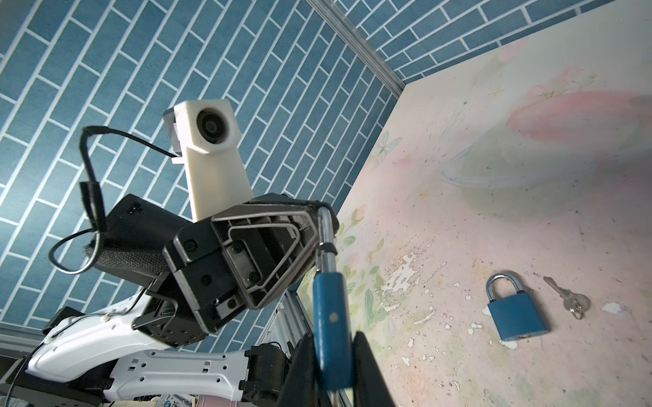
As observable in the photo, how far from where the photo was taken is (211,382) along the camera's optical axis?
0.364m

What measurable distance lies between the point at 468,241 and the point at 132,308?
444 millimetres

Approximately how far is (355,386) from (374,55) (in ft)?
2.668

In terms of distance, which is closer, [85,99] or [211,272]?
[211,272]

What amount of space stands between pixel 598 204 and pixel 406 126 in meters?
0.437

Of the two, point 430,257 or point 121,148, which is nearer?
point 430,257

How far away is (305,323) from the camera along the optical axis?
601 millimetres

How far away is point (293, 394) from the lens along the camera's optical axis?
6.4cm

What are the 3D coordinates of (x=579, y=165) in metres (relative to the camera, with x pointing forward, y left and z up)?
(0.284, -0.306, 0.056)

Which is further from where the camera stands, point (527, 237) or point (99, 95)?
point (99, 95)

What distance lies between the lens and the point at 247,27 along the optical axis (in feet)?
1.894

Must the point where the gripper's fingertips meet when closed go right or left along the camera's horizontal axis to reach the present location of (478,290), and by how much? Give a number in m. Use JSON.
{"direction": "right", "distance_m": 0.201}

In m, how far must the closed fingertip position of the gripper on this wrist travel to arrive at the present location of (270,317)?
0.752

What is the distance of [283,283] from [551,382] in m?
0.286

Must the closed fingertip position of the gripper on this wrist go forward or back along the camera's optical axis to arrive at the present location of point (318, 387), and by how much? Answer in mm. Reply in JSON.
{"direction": "back", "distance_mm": 22}

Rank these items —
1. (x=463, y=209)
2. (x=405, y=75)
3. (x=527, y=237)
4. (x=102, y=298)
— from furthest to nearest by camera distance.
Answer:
(x=405, y=75) > (x=102, y=298) > (x=463, y=209) > (x=527, y=237)

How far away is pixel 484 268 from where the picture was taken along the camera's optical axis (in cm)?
31.9

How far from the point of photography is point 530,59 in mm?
405

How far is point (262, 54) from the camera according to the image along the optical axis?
0.602 m

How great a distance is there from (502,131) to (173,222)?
48.5 cm

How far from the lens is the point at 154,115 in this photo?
537mm

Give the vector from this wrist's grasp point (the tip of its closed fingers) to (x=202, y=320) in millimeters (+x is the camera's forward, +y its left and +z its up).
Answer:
(41, 75, -9)

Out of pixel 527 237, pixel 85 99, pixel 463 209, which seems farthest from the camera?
pixel 85 99

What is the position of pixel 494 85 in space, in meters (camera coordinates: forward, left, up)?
(0.444, -0.314, 0.231)

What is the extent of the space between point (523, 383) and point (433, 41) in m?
0.651

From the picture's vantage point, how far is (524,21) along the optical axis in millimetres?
430

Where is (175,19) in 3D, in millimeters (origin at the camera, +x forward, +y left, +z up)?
(519, 354, 410)
